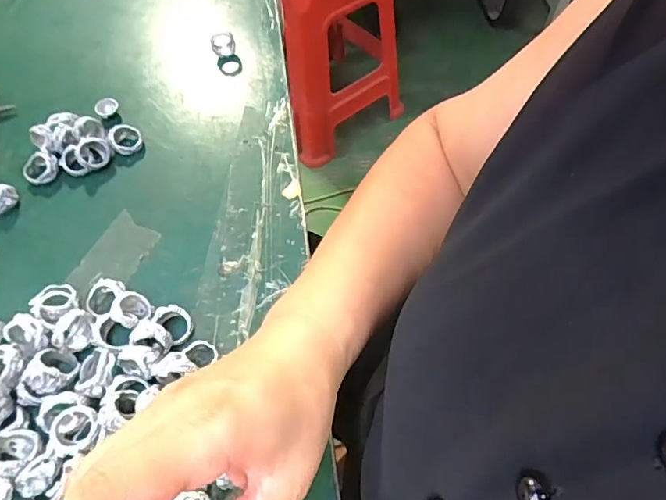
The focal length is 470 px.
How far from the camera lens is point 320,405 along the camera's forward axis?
0.687ft

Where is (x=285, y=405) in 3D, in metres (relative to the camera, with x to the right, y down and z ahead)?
(-0.019, 0.062, 0.194)

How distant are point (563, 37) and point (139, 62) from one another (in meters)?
0.408

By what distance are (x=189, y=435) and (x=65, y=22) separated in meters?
0.524

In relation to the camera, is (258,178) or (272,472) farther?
(258,178)

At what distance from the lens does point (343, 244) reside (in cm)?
27.3

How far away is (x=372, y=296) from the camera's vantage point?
0.254 metres

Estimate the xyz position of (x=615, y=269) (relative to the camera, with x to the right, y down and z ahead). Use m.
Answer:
(0.096, 0.006, 0.154)

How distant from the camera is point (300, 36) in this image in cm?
108.0

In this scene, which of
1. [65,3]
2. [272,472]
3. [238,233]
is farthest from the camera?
[65,3]

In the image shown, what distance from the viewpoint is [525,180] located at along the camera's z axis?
0.654ft

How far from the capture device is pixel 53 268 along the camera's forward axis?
366 mm

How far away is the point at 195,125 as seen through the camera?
436mm

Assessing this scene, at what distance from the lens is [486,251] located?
201 millimetres

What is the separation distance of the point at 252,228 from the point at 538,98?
24.0 centimetres

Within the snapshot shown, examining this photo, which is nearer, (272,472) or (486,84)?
(272,472)

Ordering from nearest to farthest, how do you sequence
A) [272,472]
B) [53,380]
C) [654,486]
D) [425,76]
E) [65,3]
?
[654,486]
[272,472]
[53,380]
[65,3]
[425,76]

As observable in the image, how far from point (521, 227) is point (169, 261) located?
0.888 feet

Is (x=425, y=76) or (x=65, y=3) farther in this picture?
(x=425, y=76)

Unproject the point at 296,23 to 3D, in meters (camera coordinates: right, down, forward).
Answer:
(-0.083, -0.513, 1.049)

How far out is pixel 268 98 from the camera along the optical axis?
0.459 meters

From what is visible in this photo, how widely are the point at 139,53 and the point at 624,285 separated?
1.647 feet

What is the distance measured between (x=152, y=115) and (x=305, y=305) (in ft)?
0.991
